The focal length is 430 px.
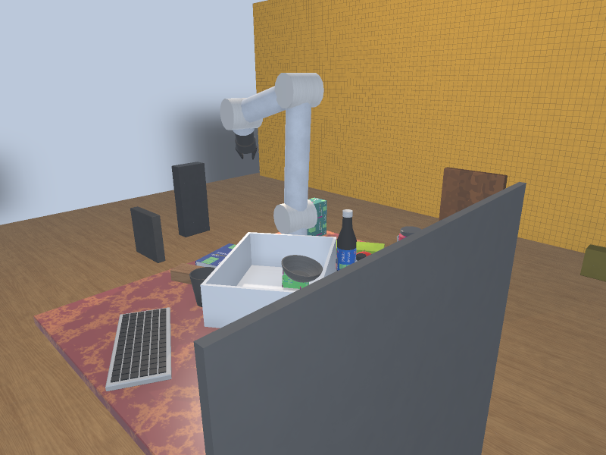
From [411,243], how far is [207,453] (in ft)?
1.595

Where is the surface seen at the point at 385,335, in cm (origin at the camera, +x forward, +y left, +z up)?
(80.3, -15.6, -20.3)

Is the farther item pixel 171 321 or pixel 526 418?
pixel 526 418

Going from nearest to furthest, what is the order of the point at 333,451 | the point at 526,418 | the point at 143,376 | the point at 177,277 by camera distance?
the point at 333,451
the point at 143,376
the point at 177,277
the point at 526,418

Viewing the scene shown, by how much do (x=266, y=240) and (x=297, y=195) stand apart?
18.8 centimetres

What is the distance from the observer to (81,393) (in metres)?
2.108

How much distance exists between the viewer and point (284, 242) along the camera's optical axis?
1421 mm

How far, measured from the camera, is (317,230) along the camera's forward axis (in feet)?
5.668

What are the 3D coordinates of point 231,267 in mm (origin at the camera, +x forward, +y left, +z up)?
(1267, 213, -118)

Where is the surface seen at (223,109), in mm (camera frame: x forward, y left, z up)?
(1526, 286, 422)

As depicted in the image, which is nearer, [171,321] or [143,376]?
[143,376]

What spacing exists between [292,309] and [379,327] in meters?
0.259

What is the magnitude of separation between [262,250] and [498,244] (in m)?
0.728

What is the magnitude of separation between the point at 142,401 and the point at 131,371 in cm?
8.6

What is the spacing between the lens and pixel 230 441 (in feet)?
1.809

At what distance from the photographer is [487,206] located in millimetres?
1044

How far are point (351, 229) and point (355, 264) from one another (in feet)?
1.963

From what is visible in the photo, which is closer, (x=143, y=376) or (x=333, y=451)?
(x=333, y=451)

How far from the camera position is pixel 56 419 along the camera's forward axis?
6.393 feet

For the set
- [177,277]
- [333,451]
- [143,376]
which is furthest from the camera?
[177,277]

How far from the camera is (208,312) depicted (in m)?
1.093

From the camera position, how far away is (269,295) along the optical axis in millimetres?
1045

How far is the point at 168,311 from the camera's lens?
116.2cm
